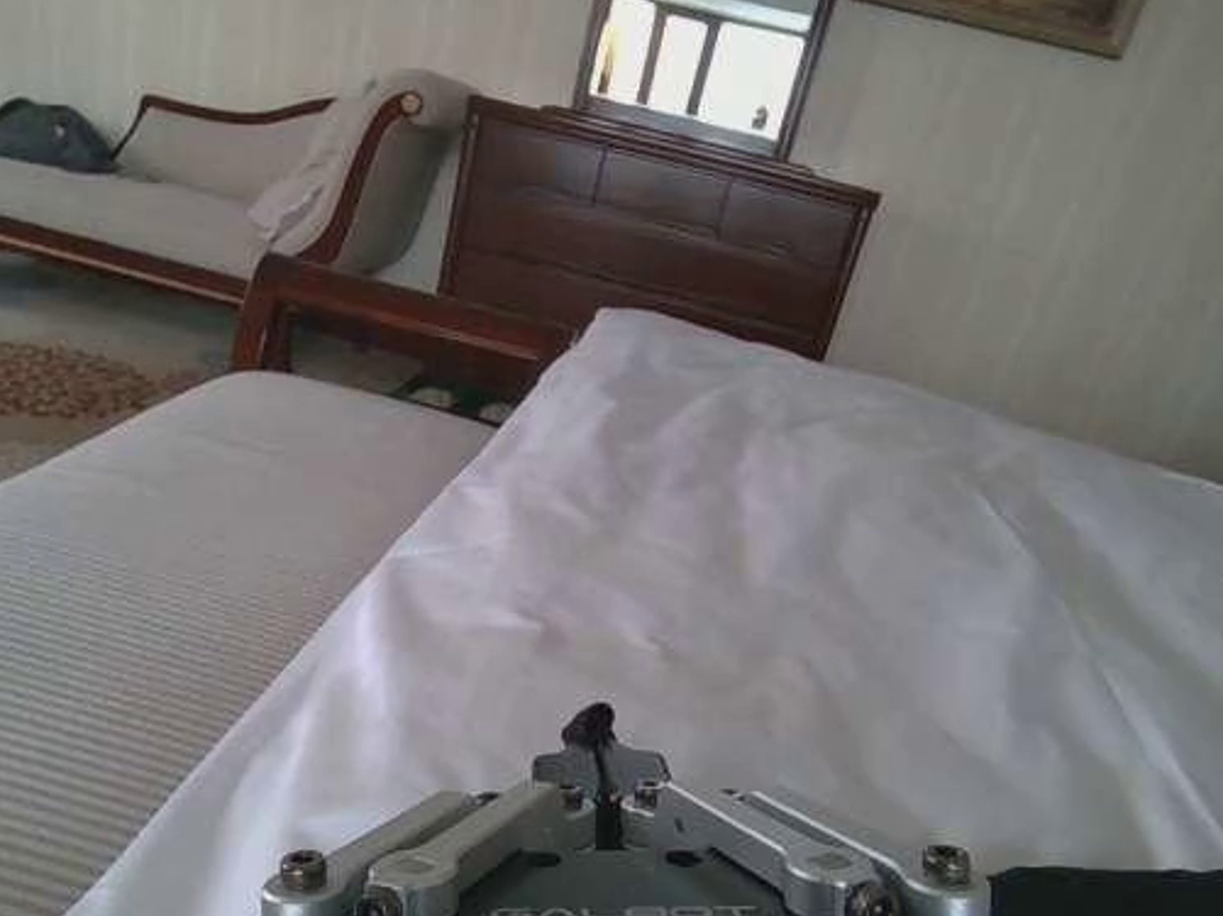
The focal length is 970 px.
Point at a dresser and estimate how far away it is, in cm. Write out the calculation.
Position in the image: (582, 216)
Edges: (458, 193), (848, 283)
Span in pixels = sqrt((848 - 458)^2 + (283 - 193)^2) = 400 px
Real span: about 113.6 cm
Depth = focal length * real span / span in pixels = 970 * 113.6 / 400 = 275.5 cm
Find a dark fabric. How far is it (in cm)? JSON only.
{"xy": [40, 133], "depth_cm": 297.0}
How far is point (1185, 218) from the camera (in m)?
2.936
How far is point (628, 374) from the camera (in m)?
1.026
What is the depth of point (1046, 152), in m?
2.927
